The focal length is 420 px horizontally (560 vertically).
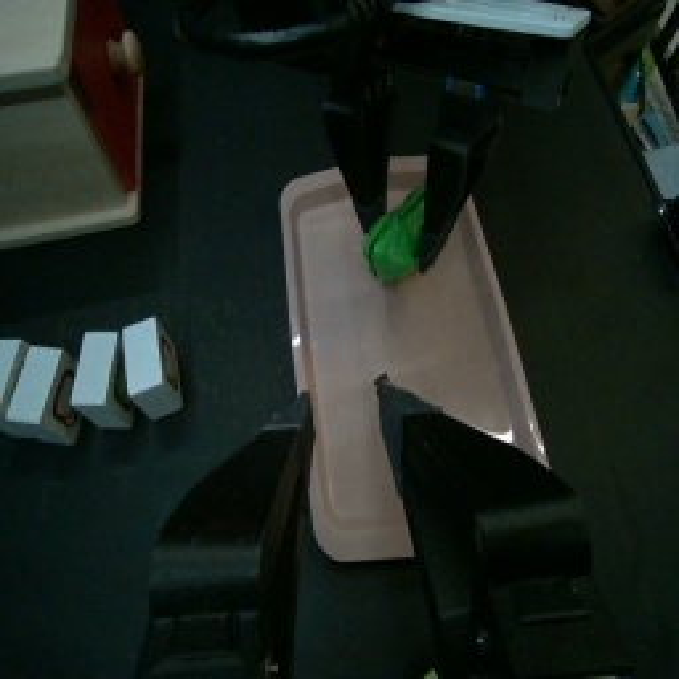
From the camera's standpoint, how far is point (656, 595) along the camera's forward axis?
265 mm

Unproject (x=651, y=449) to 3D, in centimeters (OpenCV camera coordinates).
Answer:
(22.2, 5.7, 29.4)

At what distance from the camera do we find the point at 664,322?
12.80 inches

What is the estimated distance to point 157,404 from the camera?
11.51 inches

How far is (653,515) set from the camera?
0.280m

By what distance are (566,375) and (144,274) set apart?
0.340 metres

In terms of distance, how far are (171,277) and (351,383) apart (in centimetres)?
16.4

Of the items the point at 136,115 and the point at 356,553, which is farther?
the point at 136,115

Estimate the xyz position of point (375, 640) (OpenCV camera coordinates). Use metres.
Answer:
(0.022, 0.140, 0.259)

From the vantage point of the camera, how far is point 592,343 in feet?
1.049

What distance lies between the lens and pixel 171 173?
0.376 meters

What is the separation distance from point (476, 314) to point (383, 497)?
12.9 cm

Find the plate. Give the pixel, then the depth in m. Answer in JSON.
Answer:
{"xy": [465, 359], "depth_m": 0.314}

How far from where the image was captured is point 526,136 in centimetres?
38.4

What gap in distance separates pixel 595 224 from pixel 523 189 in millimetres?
63

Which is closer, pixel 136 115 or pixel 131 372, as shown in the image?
pixel 131 372

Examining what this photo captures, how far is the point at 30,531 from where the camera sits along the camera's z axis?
28.1cm

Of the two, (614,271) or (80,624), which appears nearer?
(80,624)

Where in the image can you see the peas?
(401, 240)
